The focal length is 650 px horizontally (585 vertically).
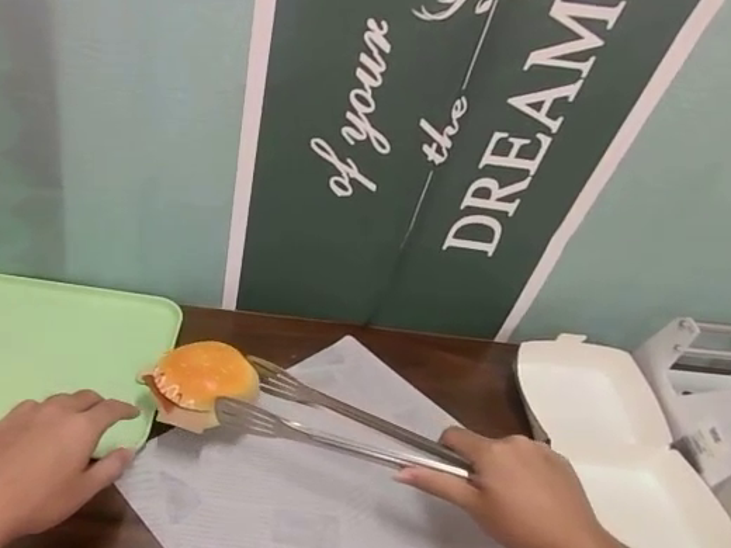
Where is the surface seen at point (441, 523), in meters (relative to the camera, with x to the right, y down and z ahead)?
(0.062, 0.231, 0.549)

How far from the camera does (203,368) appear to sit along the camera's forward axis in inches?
20.71

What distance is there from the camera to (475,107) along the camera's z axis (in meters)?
0.574

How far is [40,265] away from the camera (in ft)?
2.078

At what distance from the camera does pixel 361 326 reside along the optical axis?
0.721 meters

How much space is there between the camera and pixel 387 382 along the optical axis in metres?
0.653

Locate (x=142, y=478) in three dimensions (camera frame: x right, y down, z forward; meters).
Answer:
(-0.184, 0.189, 0.506)

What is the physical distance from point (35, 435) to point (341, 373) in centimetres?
35.3

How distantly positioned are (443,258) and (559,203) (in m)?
0.114

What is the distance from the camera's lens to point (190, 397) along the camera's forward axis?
506 mm

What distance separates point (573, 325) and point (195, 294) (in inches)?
15.42

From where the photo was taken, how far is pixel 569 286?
2.281 ft

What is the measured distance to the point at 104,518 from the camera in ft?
1.536

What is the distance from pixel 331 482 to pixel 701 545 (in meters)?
0.297

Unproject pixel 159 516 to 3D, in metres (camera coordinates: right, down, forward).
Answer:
(-0.162, 0.216, 0.482)

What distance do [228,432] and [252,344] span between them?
14.2 centimetres

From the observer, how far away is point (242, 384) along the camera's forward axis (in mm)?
535
